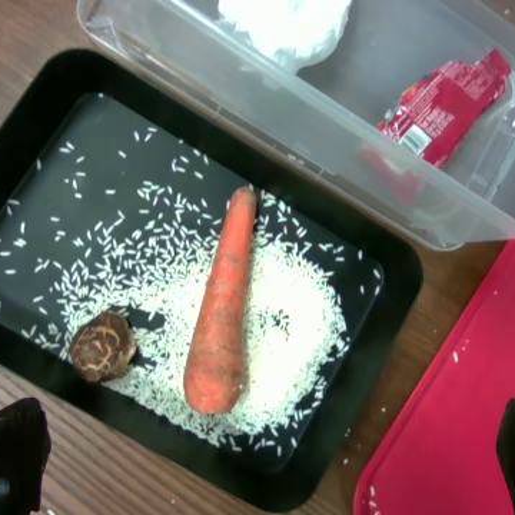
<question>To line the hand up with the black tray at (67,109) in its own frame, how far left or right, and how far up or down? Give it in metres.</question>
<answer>You'd move 0.140 metres left and 0.026 metres up.</answer>
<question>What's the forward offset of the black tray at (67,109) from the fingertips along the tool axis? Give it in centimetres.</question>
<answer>25.1 centimetres from the fingertips.</answer>
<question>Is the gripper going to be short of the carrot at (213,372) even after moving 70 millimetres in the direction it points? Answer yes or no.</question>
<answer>yes</answer>
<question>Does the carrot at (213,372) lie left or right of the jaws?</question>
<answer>My answer: left.</answer>
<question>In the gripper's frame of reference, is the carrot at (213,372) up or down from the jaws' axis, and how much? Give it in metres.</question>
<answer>Shift 0.109 metres down.</answer>
